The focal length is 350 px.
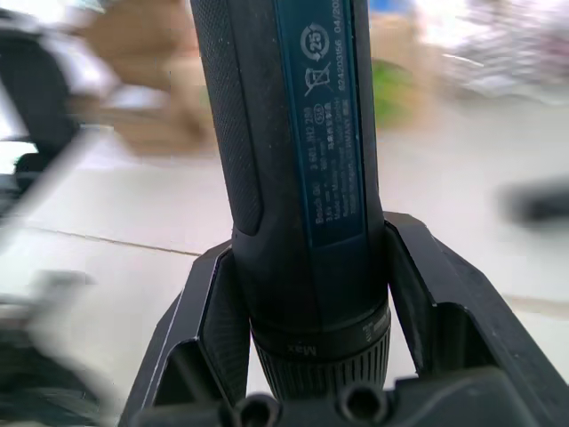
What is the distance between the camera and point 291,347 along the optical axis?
79 mm

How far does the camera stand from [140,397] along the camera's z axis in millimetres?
55

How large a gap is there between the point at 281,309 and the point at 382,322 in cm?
2.5

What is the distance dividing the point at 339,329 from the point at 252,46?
59 millimetres

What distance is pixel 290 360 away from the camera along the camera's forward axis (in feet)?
0.265

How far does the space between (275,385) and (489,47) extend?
15.47 inches

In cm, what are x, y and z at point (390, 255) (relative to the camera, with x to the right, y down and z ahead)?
(2.3, 0.9, 7.7)

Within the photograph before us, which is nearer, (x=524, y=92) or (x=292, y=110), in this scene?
(x=292, y=110)

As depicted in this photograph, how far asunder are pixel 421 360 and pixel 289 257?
0.032 metres

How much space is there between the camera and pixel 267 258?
0.235 ft

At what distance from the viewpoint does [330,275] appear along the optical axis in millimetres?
71

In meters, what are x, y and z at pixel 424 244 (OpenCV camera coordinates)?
(0.028, 0.006, 0.069)

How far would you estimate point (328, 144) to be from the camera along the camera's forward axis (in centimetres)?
6.3

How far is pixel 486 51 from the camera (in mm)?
347

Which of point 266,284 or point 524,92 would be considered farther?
point 524,92

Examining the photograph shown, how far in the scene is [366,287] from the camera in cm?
7.6

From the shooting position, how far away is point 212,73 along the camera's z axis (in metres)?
0.064

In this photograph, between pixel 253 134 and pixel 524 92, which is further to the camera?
pixel 524 92

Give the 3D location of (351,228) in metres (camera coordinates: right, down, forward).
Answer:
(0.013, 0.003, 0.070)

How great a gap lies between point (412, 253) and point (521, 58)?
0.383 meters

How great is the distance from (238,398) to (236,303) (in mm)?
20
